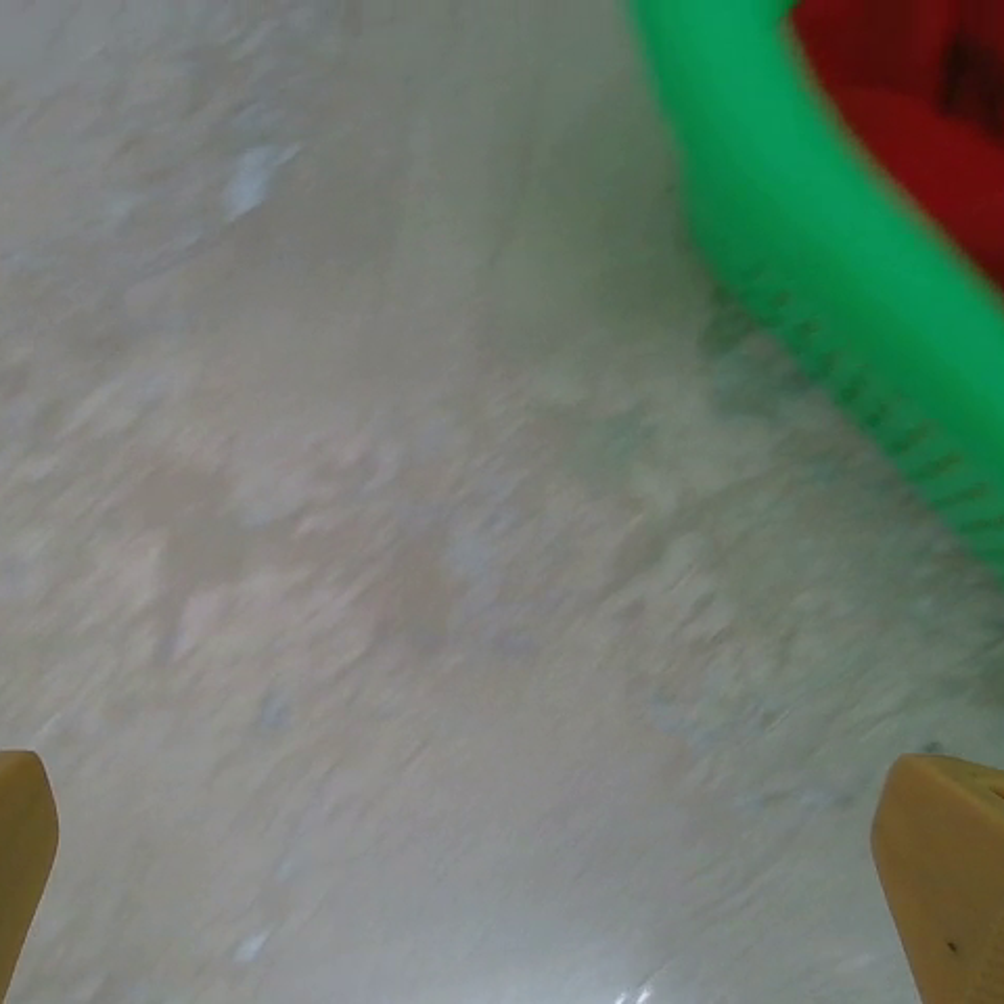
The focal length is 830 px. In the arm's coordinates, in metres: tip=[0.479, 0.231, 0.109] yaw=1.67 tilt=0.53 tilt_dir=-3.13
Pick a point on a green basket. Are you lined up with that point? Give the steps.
Green basket: pixel (812, 239)
Where the gripper would land: (447, 672)
Gap right in the picture: about 0.052 m
Gap up in the picture: about 0.072 m
Picture right, in the arm's axes = (cos(yaw), sin(yaw)) = (cos(1.67), sin(1.67)) = (-0.099, 0.995)
Picture up, in the arm's axes = (-sin(yaw), cos(yaw)) = (-0.995, -0.099)
Move = gap right * picture right + gap up * picture up = 0.052 * (-0.099, 0.995) + 0.072 * (-0.995, -0.099) = (-0.077, 0.045) m
New position = tip + move = (0.479, 0.231) + (-0.077, 0.045) = (0.402, 0.276) m
Length of the move = sqrt((-0.077)^2 + 0.045^2) = 0.089 m
Lined up (within 0.02 m)? 0.089 >= 0.02, so no
